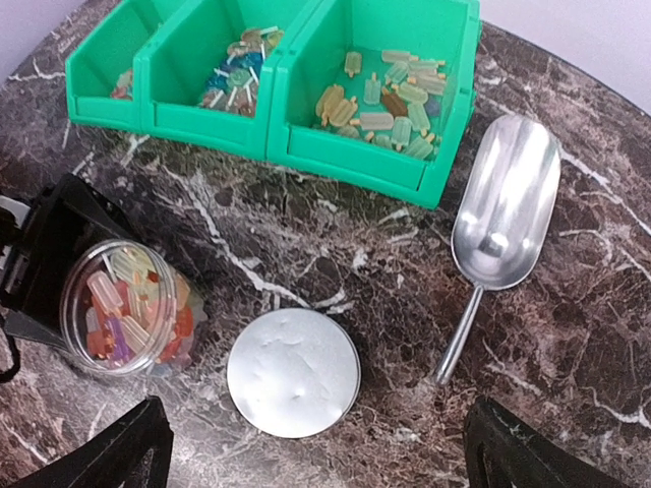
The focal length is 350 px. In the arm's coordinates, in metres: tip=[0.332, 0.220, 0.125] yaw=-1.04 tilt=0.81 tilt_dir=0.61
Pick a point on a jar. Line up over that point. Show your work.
Jar: at (132, 312)
Spot straight below the gripper: (332, 395)
Gap right in the image ~ -0.118 m
Gap up in the image ~ 0.044 m
Image right, in the arm's axes = (cos(yaw), sin(yaw)) = (cos(-1.04), sin(-1.04)) = (0.506, -0.862)
Image up, in the arm's axes = (-sin(yaw), cos(yaw)) = (0.862, 0.506)
Move = gap right * image right + gap up * image up = -0.118 * (0.506, -0.862) + 0.044 * (0.862, 0.506) = (-0.022, 0.124) m
Target = tip + move = (0.332, 0.220) + (-0.022, 0.124) = (0.310, 0.344) m
Length of the move = sqrt((-0.022)**2 + 0.124**2) = 0.126 m
Lined up already (within 0.02 m)? 0.126 >= 0.02, so no
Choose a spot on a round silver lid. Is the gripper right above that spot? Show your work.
Round silver lid: at (292, 375)
Spot straight below the gripper: (332, 395)
Gap right in the image ~ -0.023 m
Gap up in the image ~ 0.012 m
Image right, in the arm's axes = (cos(yaw), sin(yaw)) = (cos(-1.04), sin(-1.04)) = (0.506, -0.862)
Image up, in the arm's axes = (-sin(yaw), cos(yaw)) = (0.862, 0.506)
Move = gap right * image right + gap up * image up = -0.023 * (0.506, -0.862) + 0.012 * (0.862, 0.506) = (-0.001, 0.026) m
Target = tip + move = (0.332, 0.220) + (-0.001, 0.026) = (0.331, 0.246) m
Length of the move = sqrt((-0.001)**2 + 0.026**2) = 0.026 m
Lined up (within 0.02 m)? 0.026 >= 0.02, so no
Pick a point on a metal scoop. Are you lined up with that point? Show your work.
Metal scoop: at (507, 205)
Spot straight below the gripper: (332, 395)
Gap right in the image ~ 0.111 m
Gap up in the image ~ 0.104 m
Image right, in the arm's axes = (cos(yaw), sin(yaw)) = (cos(-1.04), sin(-1.04)) = (0.506, -0.862)
Image up, in the arm's axes = (-sin(yaw), cos(yaw)) = (0.862, 0.506)
Move = gap right * image right + gap up * image up = 0.111 * (0.506, -0.862) + 0.104 * (0.862, 0.506) = (0.146, -0.043) m
Target = tip + move = (0.332, 0.220) + (0.146, -0.043) = (0.478, 0.177) m
Length of the move = sqrt(0.146**2 + (-0.043)**2) = 0.152 m
Lined up (within 0.02 m)? 0.152 >= 0.02, so no
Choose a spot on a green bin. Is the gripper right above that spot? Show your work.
Green bin: at (434, 29)
Spot straight below the gripper: (332, 395)
Gap right in the image ~ 0.100 m
Gap up in the image ~ 0.282 m
Image right, in the arm's axes = (cos(yaw), sin(yaw)) = (cos(-1.04), sin(-1.04)) = (0.506, -0.862)
Image up, in the arm's axes = (-sin(yaw), cos(yaw)) = (0.862, 0.506)
Move = gap right * image right + gap up * image up = 0.100 * (0.506, -0.862) + 0.282 * (0.862, 0.506) = (0.294, 0.056) m
Target = tip + move = (0.332, 0.220) + (0.294, 0.056) = (0.626, 0.276) m
Length of the move = sqrt(0.294**2 + 0.056**2) = 0.299 m
Lined up (within 0.02 m)? 0.299 >= 0.02, so no
